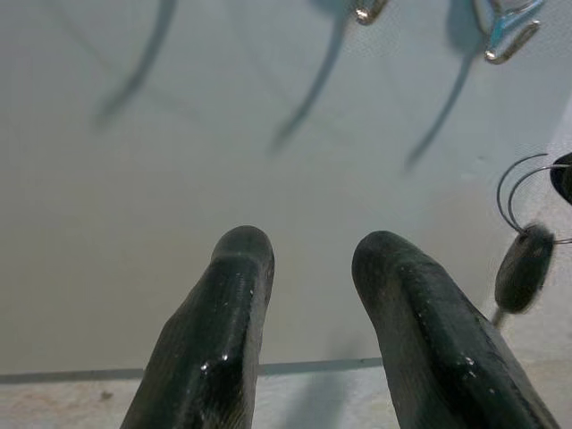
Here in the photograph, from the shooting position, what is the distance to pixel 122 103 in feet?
0.417

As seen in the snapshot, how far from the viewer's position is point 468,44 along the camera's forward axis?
0.531 feet

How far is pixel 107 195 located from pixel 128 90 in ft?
0.128

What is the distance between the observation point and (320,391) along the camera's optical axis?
0.727 ft

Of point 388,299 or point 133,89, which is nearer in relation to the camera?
point 388,299

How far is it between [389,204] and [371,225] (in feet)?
0.045

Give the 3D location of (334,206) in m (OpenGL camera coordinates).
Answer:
(0.021, 0.003, -0.170)

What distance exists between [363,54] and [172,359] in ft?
0.451

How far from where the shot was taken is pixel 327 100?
15.2 centimetres

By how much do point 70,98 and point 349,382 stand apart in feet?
0.695

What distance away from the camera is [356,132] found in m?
0.161

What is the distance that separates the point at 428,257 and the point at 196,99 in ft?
0.326

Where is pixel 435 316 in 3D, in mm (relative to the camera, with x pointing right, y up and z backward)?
(25, -18, -63)

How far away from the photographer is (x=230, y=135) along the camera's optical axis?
0.144m

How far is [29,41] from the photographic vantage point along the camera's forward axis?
113 millimetres

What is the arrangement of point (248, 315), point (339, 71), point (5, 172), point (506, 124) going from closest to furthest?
point (248, 315) < point (5, 172) < point (339, 71) < point (506, 124)

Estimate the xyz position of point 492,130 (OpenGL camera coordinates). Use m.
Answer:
(0.104, 0.042, -0.186)

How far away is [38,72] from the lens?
11.6cm

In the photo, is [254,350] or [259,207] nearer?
[254,350]

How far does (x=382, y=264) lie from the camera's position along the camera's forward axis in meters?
0.085

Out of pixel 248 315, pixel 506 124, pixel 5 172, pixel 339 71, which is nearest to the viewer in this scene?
pixel 248 315

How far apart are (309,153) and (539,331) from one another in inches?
9.58

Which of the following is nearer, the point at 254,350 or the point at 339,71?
the point at 254,350
